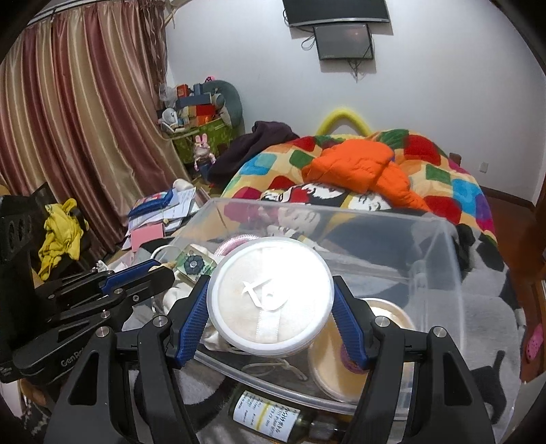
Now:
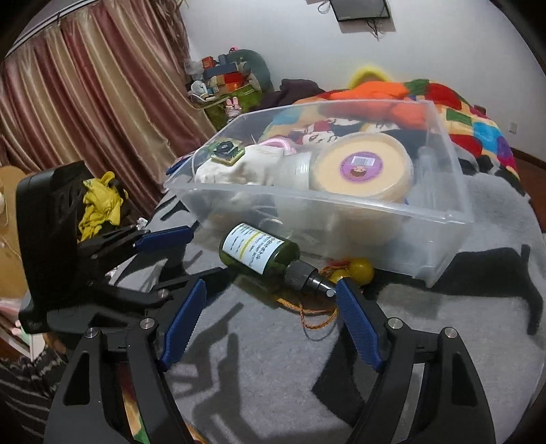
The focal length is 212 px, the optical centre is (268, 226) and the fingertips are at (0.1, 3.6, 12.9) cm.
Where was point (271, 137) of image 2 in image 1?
[242, 231]
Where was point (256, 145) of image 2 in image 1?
[229, 265]
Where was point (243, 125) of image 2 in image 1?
[213, 213]
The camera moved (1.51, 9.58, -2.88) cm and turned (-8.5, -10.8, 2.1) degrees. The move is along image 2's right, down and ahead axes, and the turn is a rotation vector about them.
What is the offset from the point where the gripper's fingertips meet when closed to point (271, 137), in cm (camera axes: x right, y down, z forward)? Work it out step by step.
In image 1: (242, 231)
Lens distortion: too large to triangulate
Depth by eye ≈ 27.9 cm
Right of the camera ≈ 0.4 cm
Down from the camera ≈ -12.5 cm
Offset = (right, down, depth) - fingertips = (0.4, -12.5, 27.9) - (0.1, 3.6, 12.9) = (0.3, -16.1, 15.0) cm
Would closing now pinch that exact spot? no
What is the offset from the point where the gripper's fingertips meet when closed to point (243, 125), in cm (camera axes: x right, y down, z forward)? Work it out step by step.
In image 1: (213, 213)
Lens distortion: too large to triangulate
Depth by eye ≈ 27.9 cm
Right of the camera ≈ -3.7 cm
Down from the camera ≈ -14.7 cm
Offset = (right, down, depth) - fingertips = (-3.7, -14.7, 27.9) - (0.1, 3.6, 12.9) = (-3.8, -18.3, 15.0) cm
Would closing now pinch that exact spot? no
